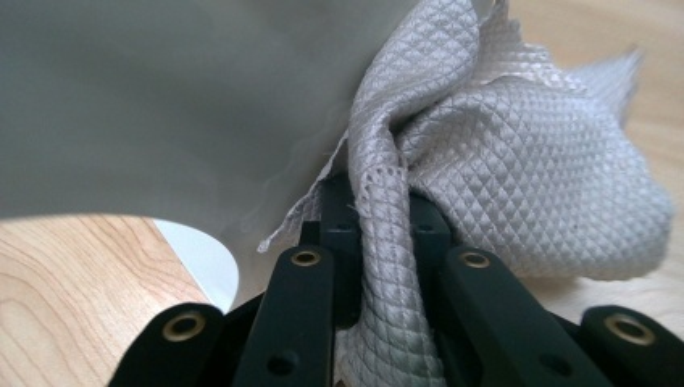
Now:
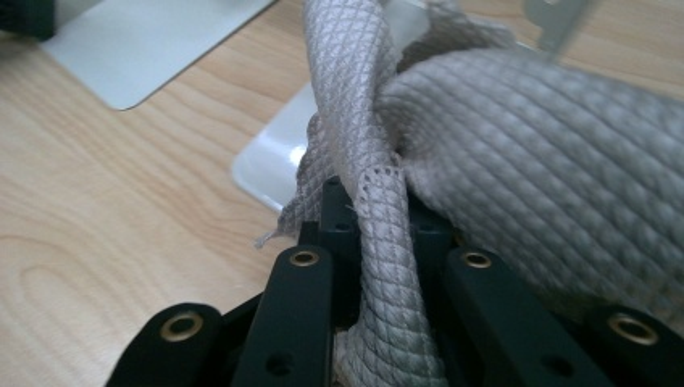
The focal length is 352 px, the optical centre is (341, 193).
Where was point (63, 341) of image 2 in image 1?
[26, 365]
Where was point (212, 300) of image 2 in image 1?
hidden
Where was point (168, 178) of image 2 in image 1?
[115, 218]
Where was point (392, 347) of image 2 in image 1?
moved
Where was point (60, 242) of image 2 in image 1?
[28, 277]
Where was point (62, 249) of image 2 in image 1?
[29, 283]
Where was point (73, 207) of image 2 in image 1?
[39, 245]
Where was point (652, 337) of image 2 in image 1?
on the gripper
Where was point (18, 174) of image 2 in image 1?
out of view
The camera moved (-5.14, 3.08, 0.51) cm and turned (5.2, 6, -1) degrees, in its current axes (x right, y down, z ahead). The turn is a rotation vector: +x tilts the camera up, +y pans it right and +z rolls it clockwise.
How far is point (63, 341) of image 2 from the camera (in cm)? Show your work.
Same point in image 1: (26, 365)
Lens distortion: small
With the camera's turn undone = (26, 365) rotated by (-5.2, -6, 1) degrees = (-72, 423)
Parallax in x = -72 - 63 = -135 px
Pixels from centre = -72 - 341 = -413 px
Depth = (focal length × move right - pixels from centre × move ahead) / parallax = (352 × (-5.14) - (-413) × 0.51) / (-135) = (-1809.28 - (-210.63)) / (-135) = -1598.65 / (-135) = 11.8 cm
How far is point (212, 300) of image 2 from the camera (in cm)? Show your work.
Same point in image 1: hidden, so can't triangulate
Depth ≈ 12.1 cm
